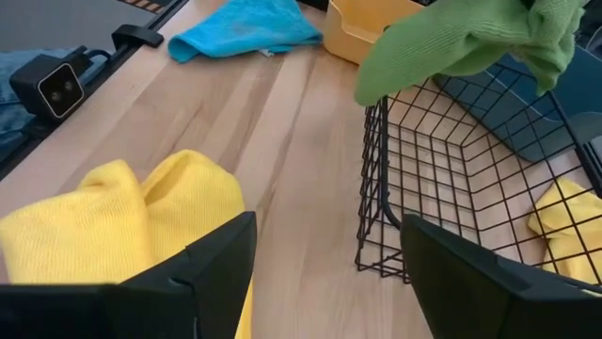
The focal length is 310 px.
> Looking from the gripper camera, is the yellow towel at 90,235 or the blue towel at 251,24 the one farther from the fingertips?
the blue towel
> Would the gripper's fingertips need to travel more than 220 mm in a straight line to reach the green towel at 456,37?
nope
